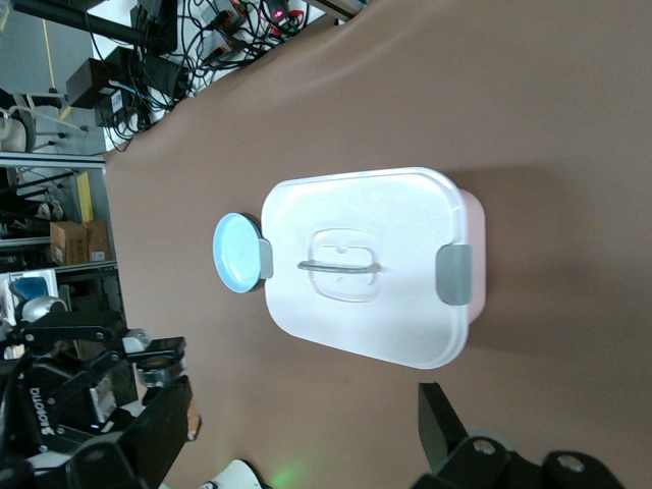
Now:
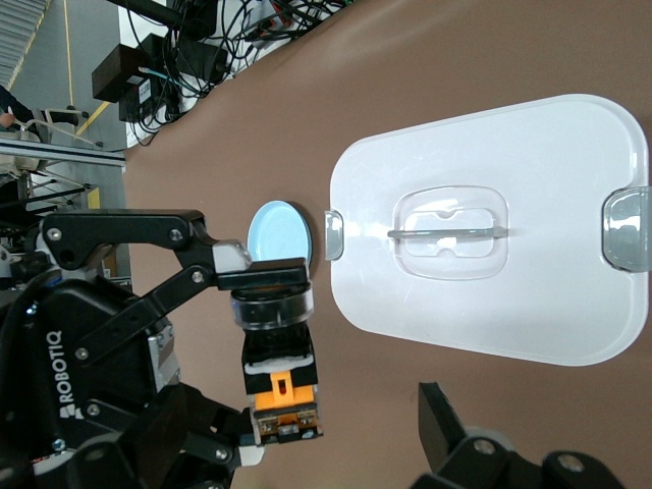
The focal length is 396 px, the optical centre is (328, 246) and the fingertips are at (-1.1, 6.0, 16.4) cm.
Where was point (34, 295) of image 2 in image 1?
[21, 368]
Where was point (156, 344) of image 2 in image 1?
[95, 392]
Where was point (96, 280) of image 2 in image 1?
[58, 356]
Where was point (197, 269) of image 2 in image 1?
[113, 353]
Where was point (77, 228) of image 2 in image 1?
[42, 334]
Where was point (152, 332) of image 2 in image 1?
[93, 385]
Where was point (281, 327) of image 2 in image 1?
[163, 383]
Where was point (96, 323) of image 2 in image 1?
[58, 383]
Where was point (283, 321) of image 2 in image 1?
[164, 380]
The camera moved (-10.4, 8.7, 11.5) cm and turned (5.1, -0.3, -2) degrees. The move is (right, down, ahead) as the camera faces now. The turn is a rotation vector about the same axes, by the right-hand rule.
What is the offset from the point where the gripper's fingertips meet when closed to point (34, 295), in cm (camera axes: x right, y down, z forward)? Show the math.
In image 1: (21, 368)
Lens distortion: small
With the camera's turn undone = (21, 368) rotated by (-5.1, 0.3, 2) degrees = (10, 396)
Shift in y = 396 - 295 = 101 px
Pixels from centre = 396 - 246 = 150 px
Depth = (focal length * move down - pixels from centre * move ahead) / shift = (396 * 8.7 - 150 * 11.5) / 101 = (3445.2 - 1725) / 101 = 1720.2 / 101 = 17.0 cm
Right of the camera: about -12.8 cm
Down from the camera: about 2.2 cm
Offset = (right, down, depth) - fingertips = (-12.8, 2.2, 17.0) - (-1.1, 6.0, 16.4) = (-11.7, -3.8, 0.6) cm
Is that point where the fingertips would close? no
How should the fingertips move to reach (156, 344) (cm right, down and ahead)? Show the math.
In image 1: (95, 392)
Lens distortion: small
With the camera's turn undone = (95, 392) rotated by (-5.1, 0.3, 2) degrees = (83, 424)
Shift in y = 424 - 344 = 80 px
Pixels from centre = 424 - 246 = 178 px
Depth = (focal length * move down - pixels from centre * move ahead) / shift = (396 * 8.7 - 178 * 11.5) / 80 = (3445.2 - 2047) / 80 = 1398.2 / 80 = 17.5 cm
Right of the camera = (x - centre x) * depth / focal length = (156 - 328) * 17.5 / 396 = -7.6 cm
Down from the camera = (y - centre y) * depth / focal length = (344 - 246) * 17.5 / 396 = 4.3 cm
Offset = (right, down, depth) - fingertips = (-7.6, 4.3, 17.5) - (-1.1, 6.0, 16.4) = (-6.5, -1.7, 1.1) cm
Is that point where the fingertips would close? no
